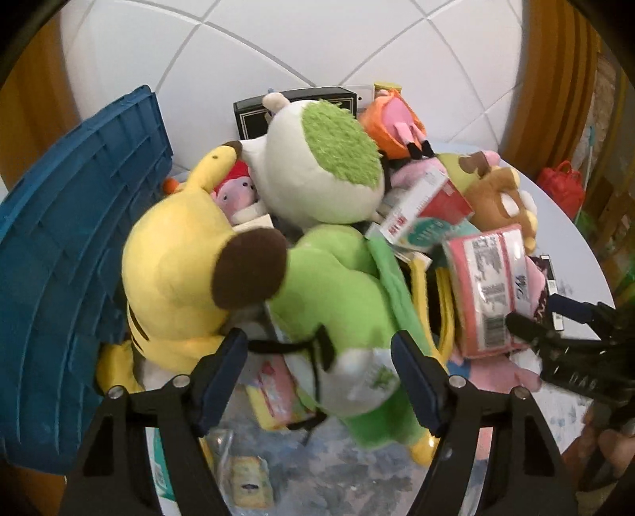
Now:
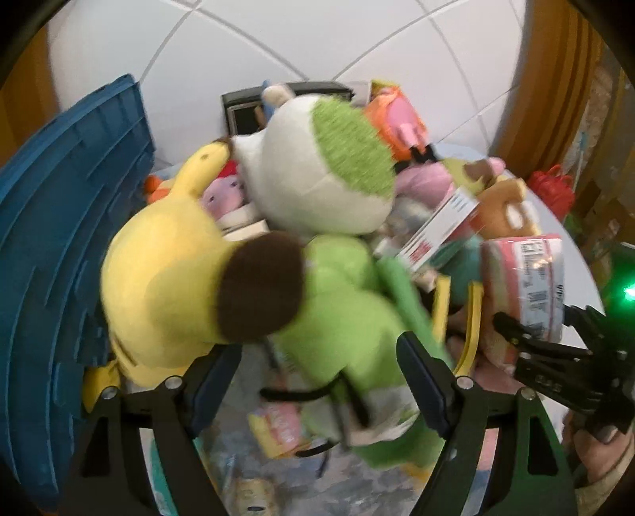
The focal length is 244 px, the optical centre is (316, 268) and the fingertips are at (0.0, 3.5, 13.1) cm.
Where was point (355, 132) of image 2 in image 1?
[340, 130]
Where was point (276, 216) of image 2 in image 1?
[279, 209]
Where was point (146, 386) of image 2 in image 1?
[157, 364]
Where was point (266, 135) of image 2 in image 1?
[267, 137]
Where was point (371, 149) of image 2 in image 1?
[355, 144]
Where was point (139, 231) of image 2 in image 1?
[155, 221]
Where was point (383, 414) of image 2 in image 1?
[363, 379]
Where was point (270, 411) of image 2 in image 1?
[266, 384]
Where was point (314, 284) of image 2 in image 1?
[308, 265]
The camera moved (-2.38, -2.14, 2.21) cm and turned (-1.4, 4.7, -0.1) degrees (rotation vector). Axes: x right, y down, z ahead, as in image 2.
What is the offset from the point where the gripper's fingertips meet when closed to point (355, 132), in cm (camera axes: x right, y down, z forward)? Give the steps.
Same point in image 1: (340, 130)
Lens distortion: large, but it mostly cancels out here
Corrected for the turn = (340, 130) rotated by (1.4, -4.7, 0.1) degrees = (320, 123)
Parallax in x = 320 - 355 = -35 px
Pixels from centre = 320 - 316 = 4 px
Depth = (focal length * move right - pixels from centre * move ahead) / parallax = (244 * (-2.38) - 4 * 2.21) / (-35) = (-580.72 - 8.84) / (-35) = -589.56 / (-35) = 16.8 cm
Right of the camera ~ 3.1 cm
Down from the camera ~ -10.6 cm
From the fingertips = (right, down, depth) - fingertips = (3.1, -10.6, 16.8) - (0.0, 3.5, 13.1) = (3.1, -14.1, 3.7) cm
Would the fingertips close on that exact spot? no
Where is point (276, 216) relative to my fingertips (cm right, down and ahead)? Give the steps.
Same point in image 1: (279, 209)
Lens distortion: small
Corrected for the turn = (279, 209) rotated by (1.4, -4.7, 0.1) degrees = (258, 202)
Parallax in x = 258 - 276 = -18 px
Pixels from centre = 258 - 316 = -58 px
Depth = (focal length * move right - pixels from centre * move ahead) / parallax = (244 * (-2.38) - (-58) * 2.21) / (-18) = (-580.72 - (-128.18)) / (-18) = -452.54 / (-18) = 25.1 cm
Right of the camera ~ -4.3 cm
Down from the camera ~ -5.5 cm
From the fingertips = (right, down, depth) - fingertips = (-4.3, -5.5, 25.1) - (0.0, 3.5, 13.1) = (-4.3, -9.0, 12.0) cm
Would the fingertips close on that exact spot? no
